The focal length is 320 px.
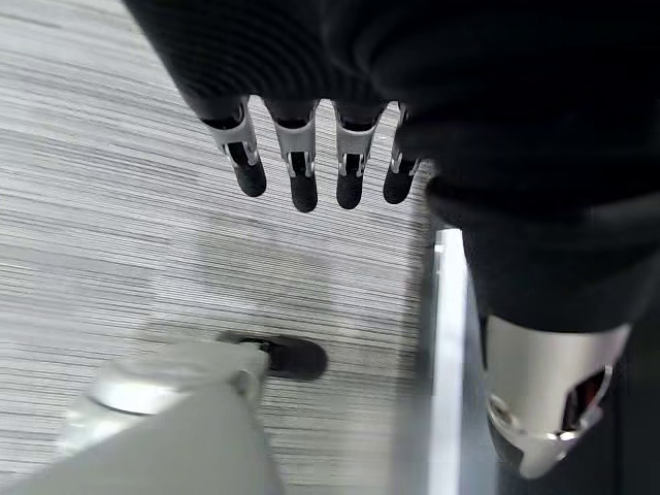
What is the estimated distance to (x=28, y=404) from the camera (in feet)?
1.441

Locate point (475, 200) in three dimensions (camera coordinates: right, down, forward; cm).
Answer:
(2.7, -1.3, 6.3)

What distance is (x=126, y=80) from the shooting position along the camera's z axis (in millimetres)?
518

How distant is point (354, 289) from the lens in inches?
22.16

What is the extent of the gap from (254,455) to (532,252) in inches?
4.90

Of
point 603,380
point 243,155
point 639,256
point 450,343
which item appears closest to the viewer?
point 639,256

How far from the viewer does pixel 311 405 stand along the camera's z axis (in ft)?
1.708

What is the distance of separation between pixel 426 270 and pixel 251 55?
0.566 m

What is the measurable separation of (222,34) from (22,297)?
1.897ft

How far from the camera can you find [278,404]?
50.9 centimetres

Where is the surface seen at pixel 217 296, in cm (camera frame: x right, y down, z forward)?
(-18.9, 4.8, 50.9)

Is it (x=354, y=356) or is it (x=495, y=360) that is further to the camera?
(x=354, y=356)

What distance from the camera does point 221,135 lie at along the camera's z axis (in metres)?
0.124

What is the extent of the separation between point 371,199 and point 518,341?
538 mm

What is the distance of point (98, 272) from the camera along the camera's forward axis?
1.567 ft

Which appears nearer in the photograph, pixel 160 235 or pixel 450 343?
pixel 450 343

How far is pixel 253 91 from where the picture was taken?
80 mm

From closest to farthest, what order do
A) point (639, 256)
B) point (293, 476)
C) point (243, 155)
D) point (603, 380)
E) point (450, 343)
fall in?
point (639, 256) < point (603, 380) < point (243, 155) < point (450, 343) < point (293, 476)

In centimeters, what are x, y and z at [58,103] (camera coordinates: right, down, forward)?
(-42.6, -24.8, 49.2)

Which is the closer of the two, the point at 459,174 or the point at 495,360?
the point at 459,174

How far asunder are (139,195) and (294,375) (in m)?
0.371

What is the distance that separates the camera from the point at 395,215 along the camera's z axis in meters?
0.602
